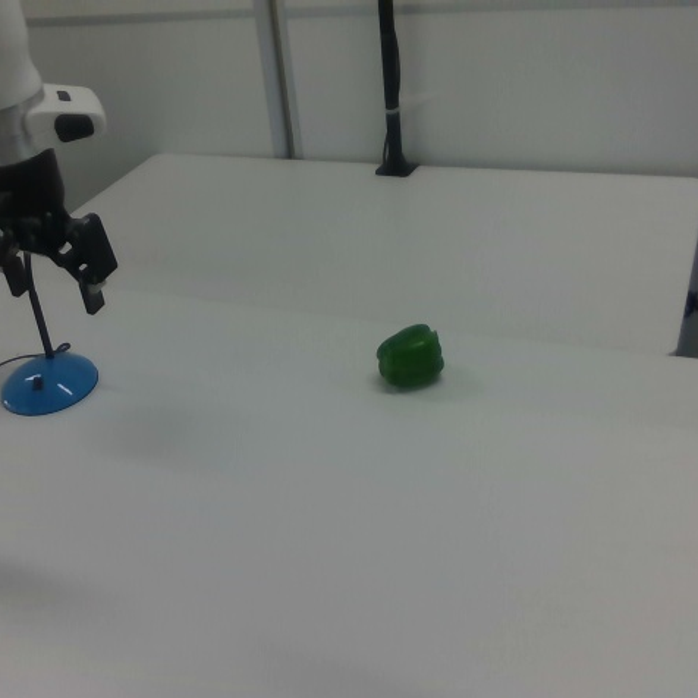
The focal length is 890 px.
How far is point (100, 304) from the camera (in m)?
0.856
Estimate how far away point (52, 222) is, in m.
0.801
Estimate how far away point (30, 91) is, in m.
0.733
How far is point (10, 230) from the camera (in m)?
0.820
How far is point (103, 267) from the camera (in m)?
0.824
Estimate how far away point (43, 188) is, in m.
0.780
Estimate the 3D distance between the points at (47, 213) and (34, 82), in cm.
11.4
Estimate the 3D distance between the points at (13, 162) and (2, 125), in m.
0.042
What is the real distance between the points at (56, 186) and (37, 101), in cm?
8.1
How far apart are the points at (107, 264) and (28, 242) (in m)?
0.078
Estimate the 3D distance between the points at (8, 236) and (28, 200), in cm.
6.6
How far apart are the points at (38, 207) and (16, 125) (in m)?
0.080
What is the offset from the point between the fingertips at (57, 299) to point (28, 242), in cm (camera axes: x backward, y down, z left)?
5.5, -5.0, 1.3
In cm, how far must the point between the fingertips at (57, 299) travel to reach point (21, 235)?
8.3
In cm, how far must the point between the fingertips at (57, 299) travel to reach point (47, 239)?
8.7
